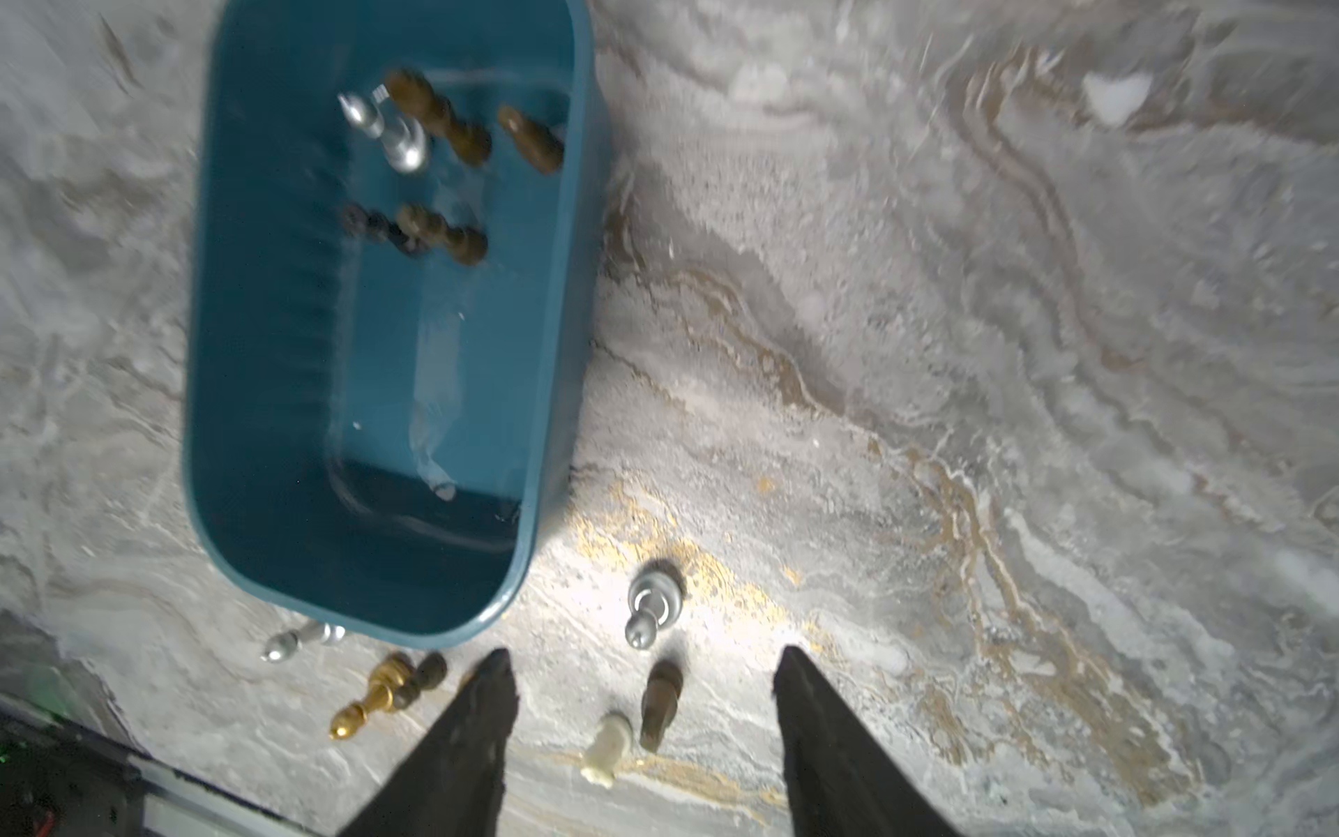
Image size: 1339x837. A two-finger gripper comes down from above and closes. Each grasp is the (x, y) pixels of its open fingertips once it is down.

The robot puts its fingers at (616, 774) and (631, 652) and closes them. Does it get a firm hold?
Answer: No

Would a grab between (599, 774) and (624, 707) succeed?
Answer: Yes

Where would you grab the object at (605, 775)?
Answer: [[565, 692], [660, 794]]

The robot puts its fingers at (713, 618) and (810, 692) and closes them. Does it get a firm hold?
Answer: No

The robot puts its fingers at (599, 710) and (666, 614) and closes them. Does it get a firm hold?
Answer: No

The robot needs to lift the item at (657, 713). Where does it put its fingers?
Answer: [[625, 672], [702, 707]]

